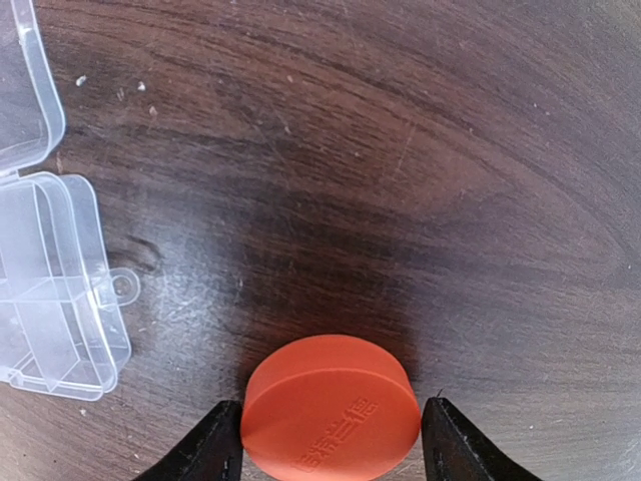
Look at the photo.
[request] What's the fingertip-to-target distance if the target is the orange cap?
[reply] approx. 1.6cm
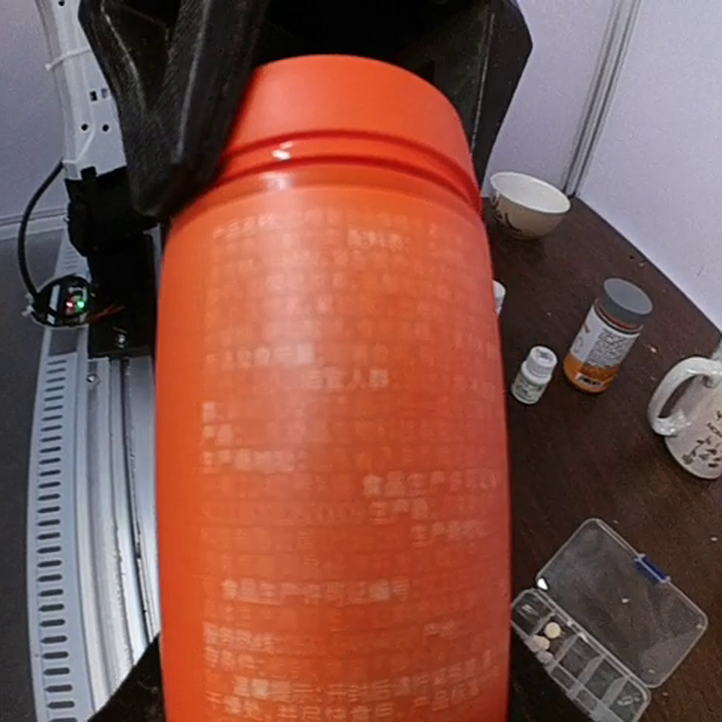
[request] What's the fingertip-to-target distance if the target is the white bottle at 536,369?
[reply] approx. 37.8cm
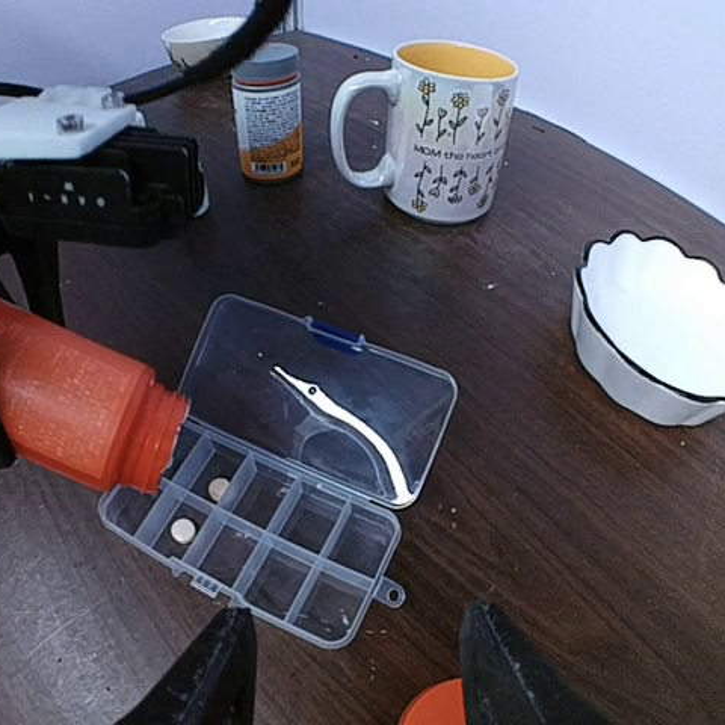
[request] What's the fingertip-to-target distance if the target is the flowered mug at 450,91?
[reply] approx. 29.7cm
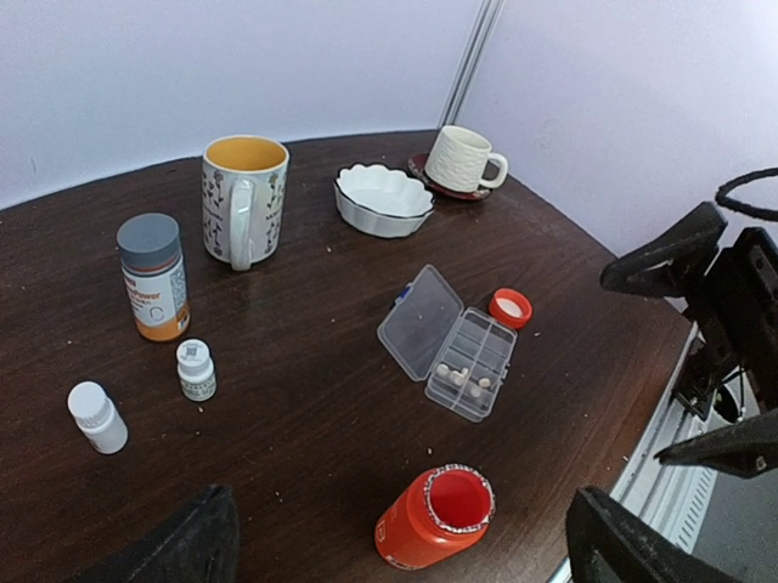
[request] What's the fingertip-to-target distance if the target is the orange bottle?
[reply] approx. 12.0cm
